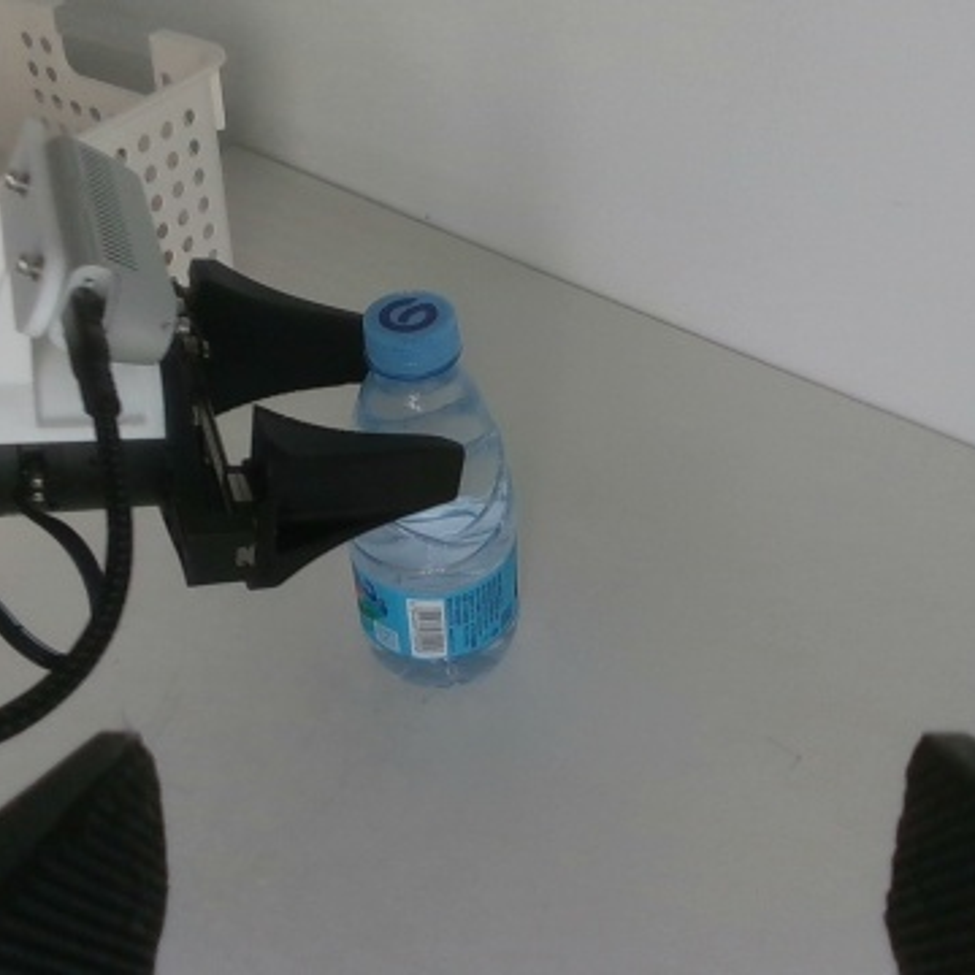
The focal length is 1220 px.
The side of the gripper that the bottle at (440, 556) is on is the left.
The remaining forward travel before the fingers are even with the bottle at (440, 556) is 0.304 m.
